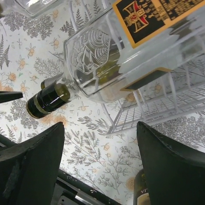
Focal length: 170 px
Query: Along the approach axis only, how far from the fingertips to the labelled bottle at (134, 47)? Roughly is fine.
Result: about 3 cm
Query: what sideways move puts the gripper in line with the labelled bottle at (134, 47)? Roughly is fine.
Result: 3 cm to the right
